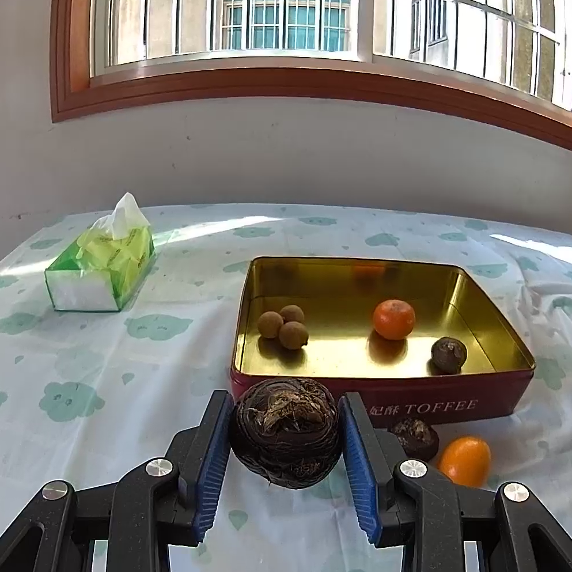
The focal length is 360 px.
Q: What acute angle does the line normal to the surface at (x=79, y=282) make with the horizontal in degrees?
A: 8
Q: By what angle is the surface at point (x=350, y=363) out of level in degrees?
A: 0
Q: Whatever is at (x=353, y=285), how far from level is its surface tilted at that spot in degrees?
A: 90
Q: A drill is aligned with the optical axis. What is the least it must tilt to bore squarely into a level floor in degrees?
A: 60
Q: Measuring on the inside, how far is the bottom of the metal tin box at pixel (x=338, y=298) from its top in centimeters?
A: 4.7
